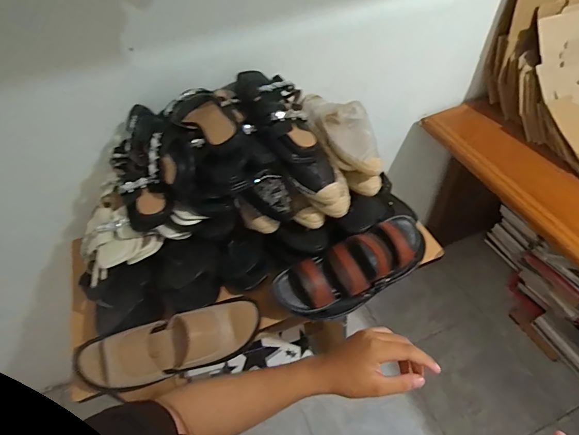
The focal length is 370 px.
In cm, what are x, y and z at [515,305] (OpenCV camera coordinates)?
(92.0, 35.5, 151.9)

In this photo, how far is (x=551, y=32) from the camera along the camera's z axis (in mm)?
941

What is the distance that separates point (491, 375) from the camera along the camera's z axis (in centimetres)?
129.0

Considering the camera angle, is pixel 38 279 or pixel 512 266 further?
pixel 512 266

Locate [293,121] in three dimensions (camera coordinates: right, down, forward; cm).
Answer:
(0.8, -18.0, 70.1)

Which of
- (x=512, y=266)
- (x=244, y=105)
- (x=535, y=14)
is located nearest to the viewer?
(x=244, y=105)

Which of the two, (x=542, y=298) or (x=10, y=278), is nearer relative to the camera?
(x=10, y=278)

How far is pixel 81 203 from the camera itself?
2.896ft

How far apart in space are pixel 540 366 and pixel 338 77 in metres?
1.266

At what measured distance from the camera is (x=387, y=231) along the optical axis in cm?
74.8

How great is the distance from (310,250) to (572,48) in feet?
2.808

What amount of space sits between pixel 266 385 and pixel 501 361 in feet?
3.947

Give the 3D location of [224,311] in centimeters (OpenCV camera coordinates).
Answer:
(-12.3, 17.7, 70.4)

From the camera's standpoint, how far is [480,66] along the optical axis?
1079mm

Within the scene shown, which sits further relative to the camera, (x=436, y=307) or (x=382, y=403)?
(x=436, y=307)

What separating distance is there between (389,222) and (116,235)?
20.80 inches

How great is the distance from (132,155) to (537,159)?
0.971m

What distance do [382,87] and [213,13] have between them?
52.2 cm

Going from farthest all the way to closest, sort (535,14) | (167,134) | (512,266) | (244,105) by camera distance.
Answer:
(512,266) > (535,14) > (244,105) > (167,134)

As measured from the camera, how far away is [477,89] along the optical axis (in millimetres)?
1129

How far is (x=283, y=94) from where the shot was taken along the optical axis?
2.487 ft

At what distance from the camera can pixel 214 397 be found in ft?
1.413

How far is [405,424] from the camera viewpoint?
1226mm
